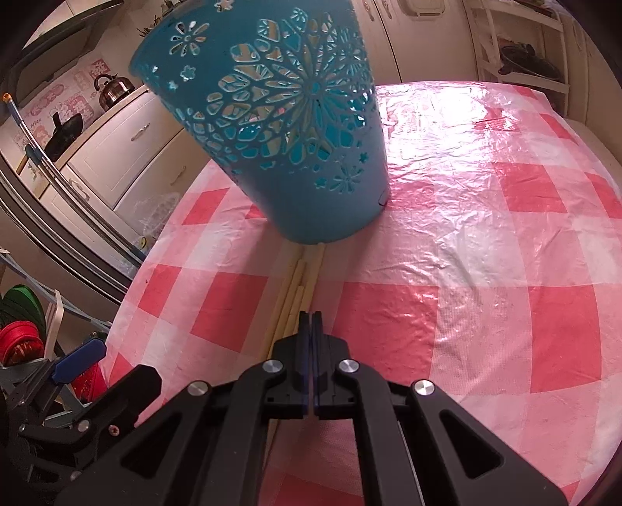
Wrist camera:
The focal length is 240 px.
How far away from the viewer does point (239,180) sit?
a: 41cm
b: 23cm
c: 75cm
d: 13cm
d
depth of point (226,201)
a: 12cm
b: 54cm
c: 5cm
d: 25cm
d
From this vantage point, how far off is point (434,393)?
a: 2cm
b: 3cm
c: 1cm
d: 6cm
d
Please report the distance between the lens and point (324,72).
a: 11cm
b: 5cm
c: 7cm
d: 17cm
c
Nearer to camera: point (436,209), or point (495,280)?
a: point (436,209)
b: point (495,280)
b
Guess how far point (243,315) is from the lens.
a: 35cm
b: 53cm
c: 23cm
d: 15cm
d
